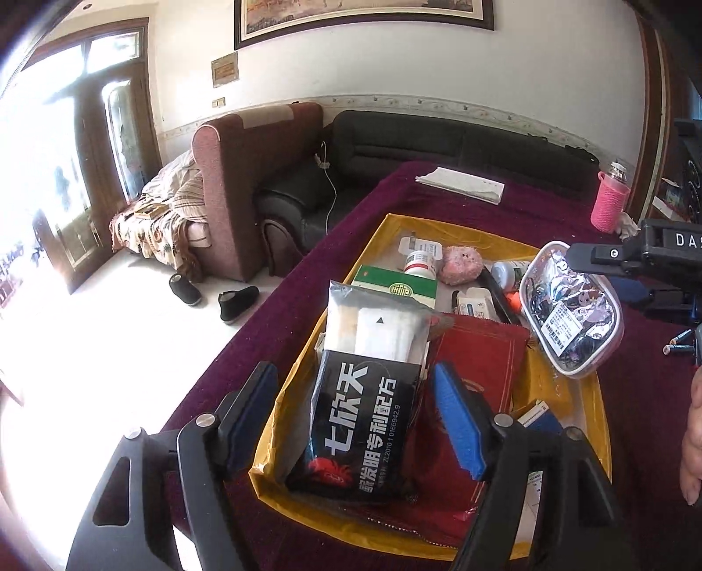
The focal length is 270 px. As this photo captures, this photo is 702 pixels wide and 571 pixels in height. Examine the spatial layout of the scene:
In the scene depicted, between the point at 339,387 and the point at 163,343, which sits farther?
the point at 163,343

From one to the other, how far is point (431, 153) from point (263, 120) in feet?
3.00

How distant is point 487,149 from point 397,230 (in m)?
1.33

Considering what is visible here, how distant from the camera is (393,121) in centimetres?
131.8

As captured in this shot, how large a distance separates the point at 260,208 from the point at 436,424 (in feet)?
4.39

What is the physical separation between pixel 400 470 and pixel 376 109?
1872 mm

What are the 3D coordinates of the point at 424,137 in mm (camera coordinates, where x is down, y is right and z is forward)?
(-896, 408, 1282)

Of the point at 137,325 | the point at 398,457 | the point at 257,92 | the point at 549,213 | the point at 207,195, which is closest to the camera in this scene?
the point at 398,457

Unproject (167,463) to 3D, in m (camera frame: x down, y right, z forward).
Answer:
(0.049, -0.054, 0.053)

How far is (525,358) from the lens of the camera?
6.70 inches

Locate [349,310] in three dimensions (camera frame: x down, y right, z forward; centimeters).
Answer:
(0.7, -0.1, 13.6)

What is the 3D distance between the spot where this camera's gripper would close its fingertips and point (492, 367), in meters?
0.10

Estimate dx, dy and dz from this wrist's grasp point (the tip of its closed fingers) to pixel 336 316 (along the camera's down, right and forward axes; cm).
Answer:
(-2.5, -0.7, 0.7)

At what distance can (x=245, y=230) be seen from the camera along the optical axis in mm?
1269

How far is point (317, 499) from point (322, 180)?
1.43 metres

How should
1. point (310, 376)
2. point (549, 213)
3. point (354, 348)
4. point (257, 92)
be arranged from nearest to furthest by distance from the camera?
point (354, 348), point (310, 376), point (549, 213), point (257, 92)

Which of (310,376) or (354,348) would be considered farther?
(310,376)

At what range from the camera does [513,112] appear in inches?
44.63

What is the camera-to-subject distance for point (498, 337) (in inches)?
6.85

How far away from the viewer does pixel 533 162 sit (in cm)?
112.3

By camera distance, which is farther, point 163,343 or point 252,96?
point 252,96

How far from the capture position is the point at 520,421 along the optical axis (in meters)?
0.13

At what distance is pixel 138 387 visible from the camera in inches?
36.96

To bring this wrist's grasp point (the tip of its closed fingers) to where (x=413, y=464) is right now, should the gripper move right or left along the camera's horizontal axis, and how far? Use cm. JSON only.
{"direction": "right", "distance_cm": 3.4}

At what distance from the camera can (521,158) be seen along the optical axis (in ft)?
3.75

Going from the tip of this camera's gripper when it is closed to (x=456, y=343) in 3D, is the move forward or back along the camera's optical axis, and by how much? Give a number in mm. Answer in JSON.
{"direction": "forward", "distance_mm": 48}

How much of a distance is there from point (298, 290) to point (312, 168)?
4.336 ft
